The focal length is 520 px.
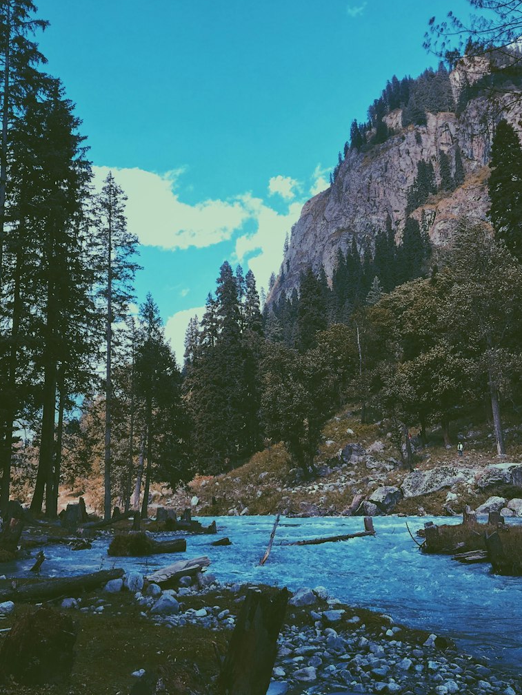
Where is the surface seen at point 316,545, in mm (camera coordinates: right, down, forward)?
(2142, 7612, 19509)

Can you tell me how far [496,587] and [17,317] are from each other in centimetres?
2160

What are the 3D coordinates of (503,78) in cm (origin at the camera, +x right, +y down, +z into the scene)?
(588, -649, 1254)

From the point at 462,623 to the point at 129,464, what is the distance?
129 ft

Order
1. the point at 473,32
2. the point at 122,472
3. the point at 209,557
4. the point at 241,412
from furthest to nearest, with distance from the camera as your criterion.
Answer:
the point at 241,412, the point at 122,472, the point at 209,557, the point at 473,32

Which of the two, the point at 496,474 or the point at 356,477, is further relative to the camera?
the point at 356,477

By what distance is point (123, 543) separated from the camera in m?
16.5

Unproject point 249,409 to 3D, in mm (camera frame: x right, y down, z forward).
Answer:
(-1342, 7800, 64178)

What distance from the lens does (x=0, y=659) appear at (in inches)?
183

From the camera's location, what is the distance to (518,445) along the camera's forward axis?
127ft

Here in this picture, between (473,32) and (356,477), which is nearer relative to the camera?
(473,32)

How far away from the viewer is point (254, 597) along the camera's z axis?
492cm

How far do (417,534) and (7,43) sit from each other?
27.3 meters

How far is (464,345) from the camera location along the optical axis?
146 feet

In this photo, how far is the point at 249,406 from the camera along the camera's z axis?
210ft

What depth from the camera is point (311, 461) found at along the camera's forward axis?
47.6 meters

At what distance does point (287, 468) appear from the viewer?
5087 cm

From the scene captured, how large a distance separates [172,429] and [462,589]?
3335 cm

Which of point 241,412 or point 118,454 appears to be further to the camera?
point 241,412

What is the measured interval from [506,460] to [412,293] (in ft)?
94.1

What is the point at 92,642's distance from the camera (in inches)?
248

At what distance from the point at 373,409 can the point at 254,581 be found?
47.1 meters

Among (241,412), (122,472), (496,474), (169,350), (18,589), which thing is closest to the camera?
(18,589)
